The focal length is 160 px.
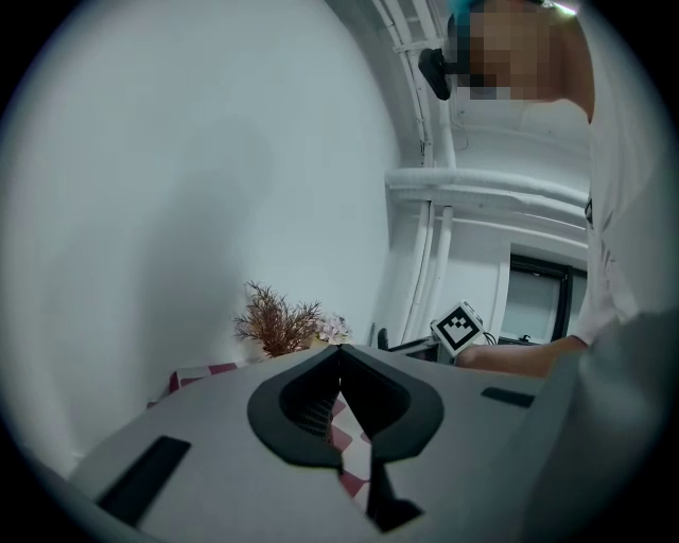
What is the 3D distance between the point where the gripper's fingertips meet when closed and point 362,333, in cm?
132.1

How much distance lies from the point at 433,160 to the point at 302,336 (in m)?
1.850

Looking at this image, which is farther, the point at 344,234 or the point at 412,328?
the point at 412,328

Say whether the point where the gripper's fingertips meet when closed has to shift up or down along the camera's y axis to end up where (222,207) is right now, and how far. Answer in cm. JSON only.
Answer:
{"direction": "up", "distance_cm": 21.0}

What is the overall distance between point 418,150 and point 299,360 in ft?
6.907

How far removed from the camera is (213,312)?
35.5cm

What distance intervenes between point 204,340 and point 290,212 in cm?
46.7

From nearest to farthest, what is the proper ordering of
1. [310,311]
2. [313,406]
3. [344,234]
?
[313,406]
[310,311]
[344,234]

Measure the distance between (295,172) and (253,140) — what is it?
0.175m

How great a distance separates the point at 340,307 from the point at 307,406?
2.801 ft

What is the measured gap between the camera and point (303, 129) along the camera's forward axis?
465 mm

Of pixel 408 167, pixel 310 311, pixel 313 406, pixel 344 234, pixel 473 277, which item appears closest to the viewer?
pixel 313 406

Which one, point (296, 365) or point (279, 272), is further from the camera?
point (279, 272)

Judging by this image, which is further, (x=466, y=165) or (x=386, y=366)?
(x=466, y=165)

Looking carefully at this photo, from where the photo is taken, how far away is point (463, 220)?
1.226 m

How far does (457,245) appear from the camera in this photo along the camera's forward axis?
122.5cm

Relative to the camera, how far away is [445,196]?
3.552 feet

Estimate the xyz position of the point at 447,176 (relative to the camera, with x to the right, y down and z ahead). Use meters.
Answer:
(0.760, -0.663, 0.910)

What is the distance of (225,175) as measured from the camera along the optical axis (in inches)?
12.37

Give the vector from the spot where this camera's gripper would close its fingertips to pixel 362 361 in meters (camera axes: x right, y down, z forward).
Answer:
(0.005, -0.002, -0.027)

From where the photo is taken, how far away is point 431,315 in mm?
1096

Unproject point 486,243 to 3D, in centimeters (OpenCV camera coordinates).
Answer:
(129.7, -23.8, 111.2)

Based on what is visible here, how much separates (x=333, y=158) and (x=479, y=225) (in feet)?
4.593

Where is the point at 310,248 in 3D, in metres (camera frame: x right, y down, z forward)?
(-0.115, -0.086, 0.625)

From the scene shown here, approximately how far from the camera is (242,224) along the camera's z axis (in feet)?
1.264

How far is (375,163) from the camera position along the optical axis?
0.972 m

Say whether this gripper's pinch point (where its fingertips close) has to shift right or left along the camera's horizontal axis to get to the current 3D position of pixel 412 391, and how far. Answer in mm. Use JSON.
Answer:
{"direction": "right", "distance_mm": 22}
